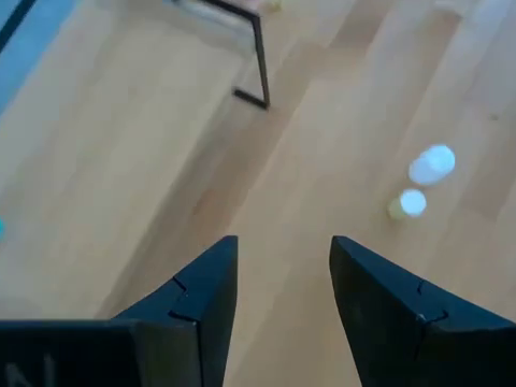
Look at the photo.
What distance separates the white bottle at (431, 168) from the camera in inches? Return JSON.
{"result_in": 15.0}
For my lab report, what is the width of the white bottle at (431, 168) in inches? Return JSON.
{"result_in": 1.4}
